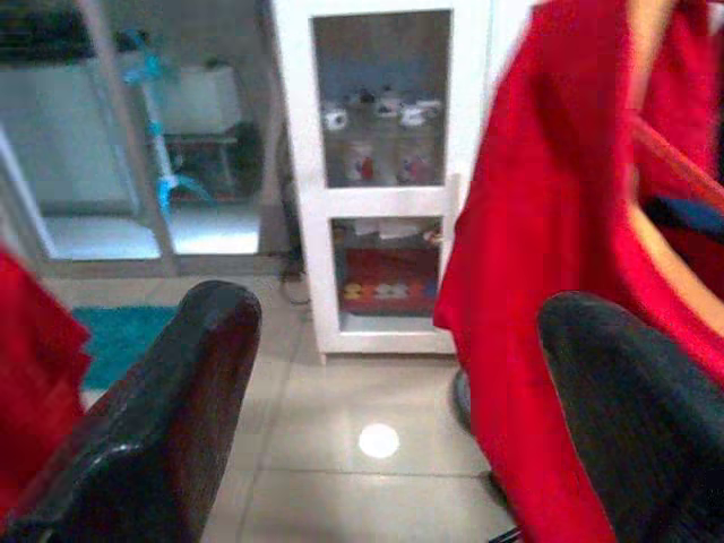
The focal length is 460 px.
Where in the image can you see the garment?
[543, 249]

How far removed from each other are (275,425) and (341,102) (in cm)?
66.0

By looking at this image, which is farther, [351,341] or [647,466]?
[351,341]

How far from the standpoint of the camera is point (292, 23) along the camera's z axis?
0.746 m

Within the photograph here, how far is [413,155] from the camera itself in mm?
867

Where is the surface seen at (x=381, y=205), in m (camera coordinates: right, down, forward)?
(0.035, -0.134, 0.892)

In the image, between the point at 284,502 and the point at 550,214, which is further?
the point at 284,502

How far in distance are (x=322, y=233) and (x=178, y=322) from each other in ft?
2.825

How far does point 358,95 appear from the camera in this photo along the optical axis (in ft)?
2.732

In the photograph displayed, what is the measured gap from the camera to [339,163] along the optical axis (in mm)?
897

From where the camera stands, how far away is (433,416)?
0.956m

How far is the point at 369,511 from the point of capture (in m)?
0.819

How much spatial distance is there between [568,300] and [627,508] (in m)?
0.039

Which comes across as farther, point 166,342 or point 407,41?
point 407,41

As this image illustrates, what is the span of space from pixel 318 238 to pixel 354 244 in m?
0.084

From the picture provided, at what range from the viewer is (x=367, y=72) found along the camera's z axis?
2.644ft

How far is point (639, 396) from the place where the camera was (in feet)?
0.224

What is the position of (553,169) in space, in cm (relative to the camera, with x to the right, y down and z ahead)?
(9.7, -5.4, 23.4)
